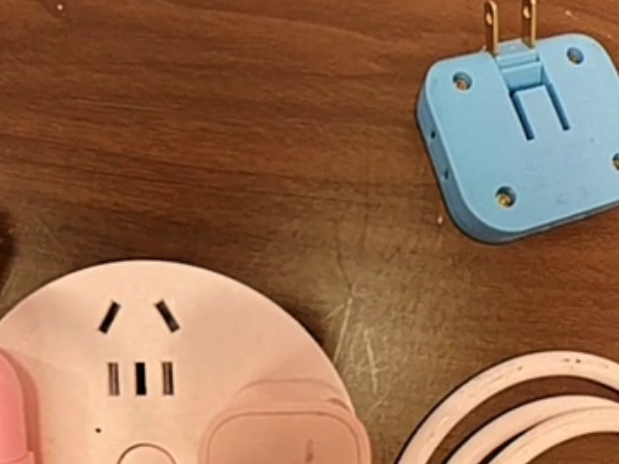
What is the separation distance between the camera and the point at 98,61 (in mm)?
183

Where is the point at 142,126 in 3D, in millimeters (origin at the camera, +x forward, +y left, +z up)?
(178, 52, 33)

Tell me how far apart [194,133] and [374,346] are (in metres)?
0.083

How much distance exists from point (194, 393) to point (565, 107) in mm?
129

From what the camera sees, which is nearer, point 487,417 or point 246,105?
point 487,417

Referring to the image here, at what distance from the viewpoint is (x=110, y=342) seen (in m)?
0.130

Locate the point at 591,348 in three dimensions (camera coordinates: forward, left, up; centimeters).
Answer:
(16.2, -8.5, -3.5)

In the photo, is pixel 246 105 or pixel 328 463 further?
pixel 246 105

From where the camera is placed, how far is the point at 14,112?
17.9 cm

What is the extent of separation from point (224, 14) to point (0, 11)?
8.7cm

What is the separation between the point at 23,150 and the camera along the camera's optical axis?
177 mm

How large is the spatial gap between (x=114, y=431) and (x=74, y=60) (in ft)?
0.406

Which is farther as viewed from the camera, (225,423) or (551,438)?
(551,438)

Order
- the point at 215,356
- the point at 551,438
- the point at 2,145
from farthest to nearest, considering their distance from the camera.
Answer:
1. the point at 2,145
2. the point at 551,438
3. the point at 215,356

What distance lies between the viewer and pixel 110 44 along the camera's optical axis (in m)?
0.184

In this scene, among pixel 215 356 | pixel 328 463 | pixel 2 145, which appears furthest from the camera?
pixel 2 145

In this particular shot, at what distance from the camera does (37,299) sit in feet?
0.432

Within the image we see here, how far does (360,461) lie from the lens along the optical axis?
0.290ft

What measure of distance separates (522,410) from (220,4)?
6.27 inches

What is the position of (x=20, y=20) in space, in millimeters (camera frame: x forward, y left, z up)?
(188, 105, 77)

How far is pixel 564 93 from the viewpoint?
0.162 meters

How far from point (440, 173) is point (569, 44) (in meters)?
0.059

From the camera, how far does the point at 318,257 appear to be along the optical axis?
0.554ft
